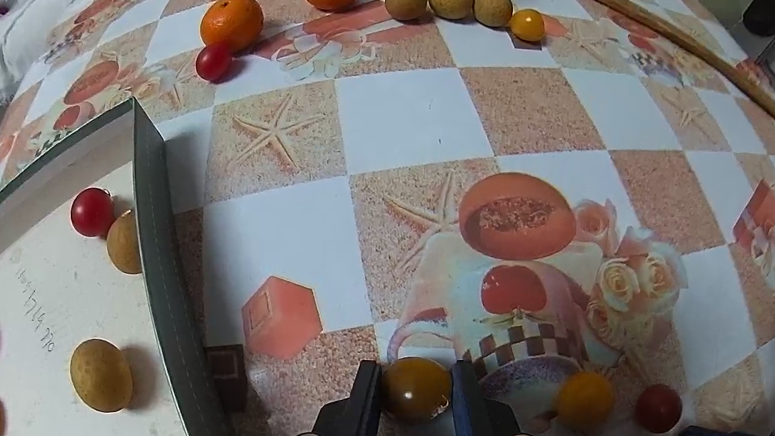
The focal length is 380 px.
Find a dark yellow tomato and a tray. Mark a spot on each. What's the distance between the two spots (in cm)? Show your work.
Dark yellow tomato: at (416, 396), depth ≈ 11.1 cm
Tray: at (158, 248), depth ≈ 11.6 cm
Difference in the image plane ≈ 10.6 cm
Depth difference = 11.6 - 11.1 = 0.5 cm
Total distance = sqrt(difference in the image plane^2 + depth difference^2) = sqrt(10.6^2 + 0.5^2) = 10.6 cm
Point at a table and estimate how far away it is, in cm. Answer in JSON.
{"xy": [395, 112], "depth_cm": 16.9}
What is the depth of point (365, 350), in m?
0.132
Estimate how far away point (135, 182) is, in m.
0.110
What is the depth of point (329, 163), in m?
0.157
